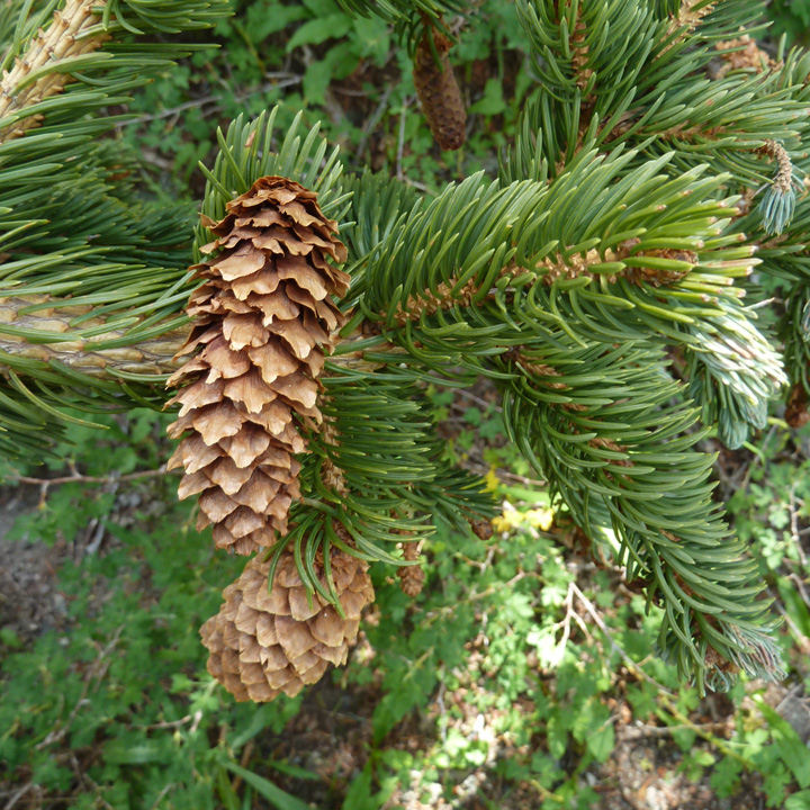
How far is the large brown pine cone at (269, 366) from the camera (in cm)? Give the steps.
Edges: (303, 185), (215, 544)
Real size: about 8.9 cm
Apparent size = sqrt((303 - 215)^2 + (544 - 185)^2) = 370 px
Focal length: about 930 px
Distance from the camera = focal length * real size / apparent size = 930 * 8.9 / 370 = 22.4 cm
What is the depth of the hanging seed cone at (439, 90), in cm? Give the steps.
Edges: (425, 32), (454, 150)
Real size: about 4.3 cm
Apparent size = sqrt((454 - 425)^2 + (150 - 32)^2) = 122 px
Distance from the camera = focal length * real size / apparent size = 930 * 4.3 / 122 = 32.8 cm
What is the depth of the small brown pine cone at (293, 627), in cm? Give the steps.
Edges: (201, 627), (359, 627)
Real size: about 4.4 cm
Apparent size = 359 - 201 = 158 px
Distance from the camera = focal length * real size / apparent size = 930 * 4.4 / 158 = 25.9 cm
